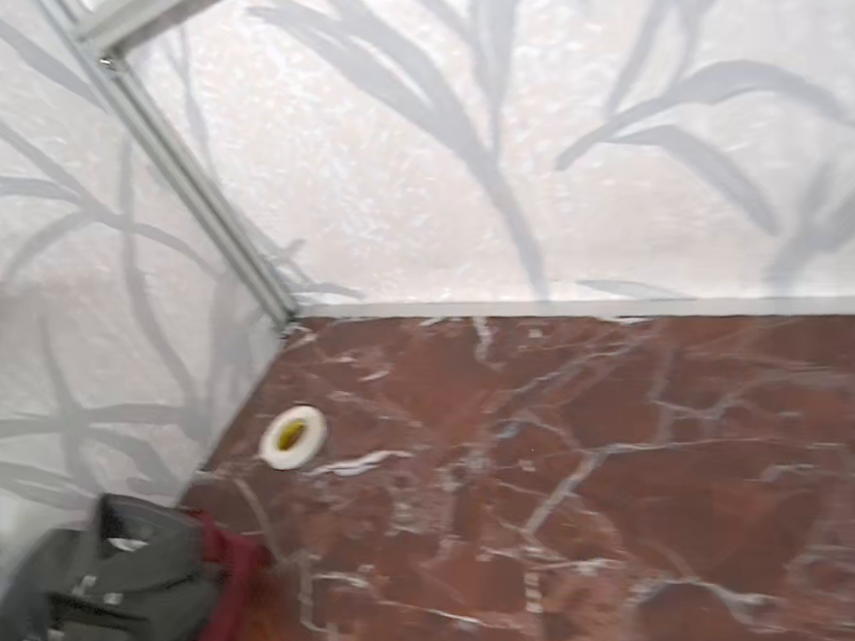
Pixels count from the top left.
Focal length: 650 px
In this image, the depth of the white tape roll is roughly 27.8 inches.
